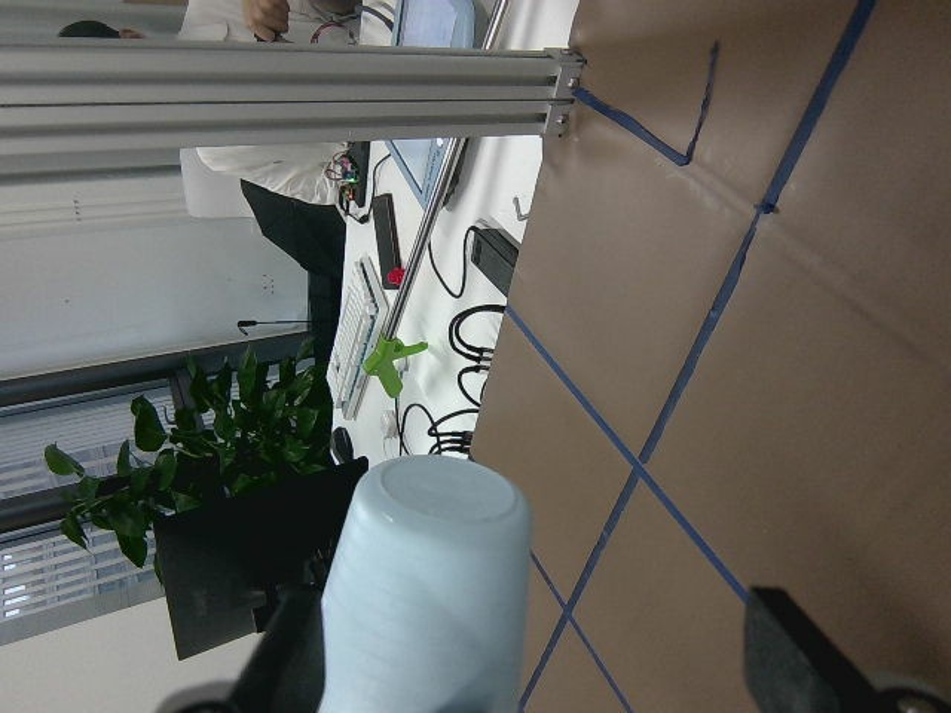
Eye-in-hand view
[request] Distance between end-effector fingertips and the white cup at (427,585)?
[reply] approx 4.1 centimeters
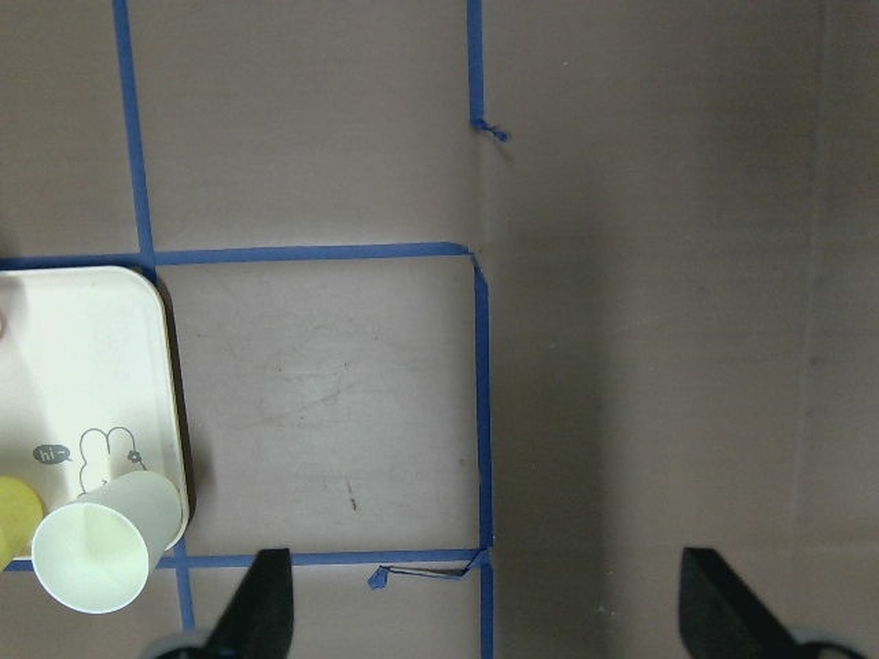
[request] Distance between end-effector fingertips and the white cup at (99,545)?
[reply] approx 41.0 centimeters
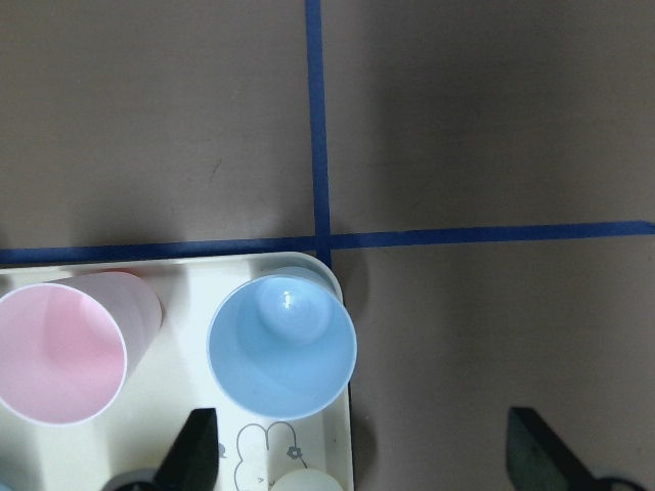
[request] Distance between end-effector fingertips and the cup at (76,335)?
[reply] approx 22.5 centimeters
